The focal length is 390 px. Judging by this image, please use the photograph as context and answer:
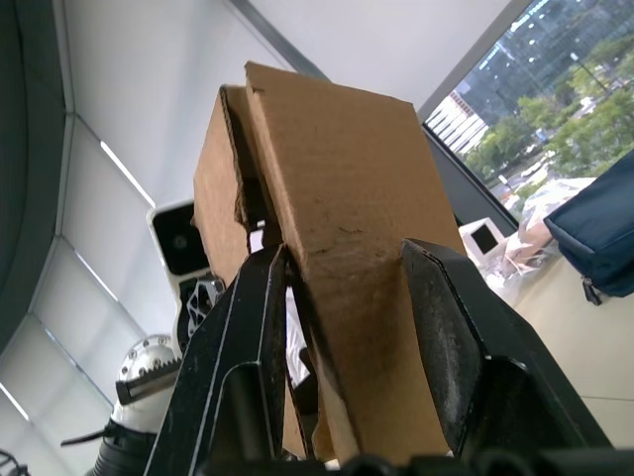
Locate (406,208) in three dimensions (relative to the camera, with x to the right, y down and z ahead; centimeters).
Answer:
(2.7, -0.8, 11.8)

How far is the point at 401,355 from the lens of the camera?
9.7 centimetres

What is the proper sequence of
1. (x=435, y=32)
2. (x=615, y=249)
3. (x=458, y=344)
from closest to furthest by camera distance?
(x=458, y=344) < (x=615, y=249) < (x=435, y=32)

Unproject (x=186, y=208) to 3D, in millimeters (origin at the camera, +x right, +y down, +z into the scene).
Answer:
(-78, -16, 230)

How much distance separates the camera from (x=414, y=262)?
9.1 centimetres

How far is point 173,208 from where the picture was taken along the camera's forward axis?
0.227 metres

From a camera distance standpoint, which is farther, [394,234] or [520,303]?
[520,303]

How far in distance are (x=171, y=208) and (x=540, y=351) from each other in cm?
20.9

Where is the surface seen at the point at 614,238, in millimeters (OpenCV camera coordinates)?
(285, 3, 370)

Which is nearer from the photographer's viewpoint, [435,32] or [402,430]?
[402,430]

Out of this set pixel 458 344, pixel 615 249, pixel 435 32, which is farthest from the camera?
pixel 435 32

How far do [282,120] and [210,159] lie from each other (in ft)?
0.125

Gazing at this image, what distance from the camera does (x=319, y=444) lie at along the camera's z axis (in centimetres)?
10.4

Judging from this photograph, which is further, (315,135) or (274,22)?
(274,22)

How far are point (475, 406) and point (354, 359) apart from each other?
0.032 m

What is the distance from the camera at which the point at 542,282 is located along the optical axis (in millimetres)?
499

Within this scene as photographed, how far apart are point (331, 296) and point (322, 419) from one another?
0.037 meters

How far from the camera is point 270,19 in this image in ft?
3.512

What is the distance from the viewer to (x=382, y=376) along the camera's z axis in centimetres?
9.2

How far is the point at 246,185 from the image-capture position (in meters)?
0.106

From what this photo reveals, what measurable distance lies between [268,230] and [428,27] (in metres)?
0.893

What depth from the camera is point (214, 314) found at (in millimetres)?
69

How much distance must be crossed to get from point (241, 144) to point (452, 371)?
7.6 centimetres
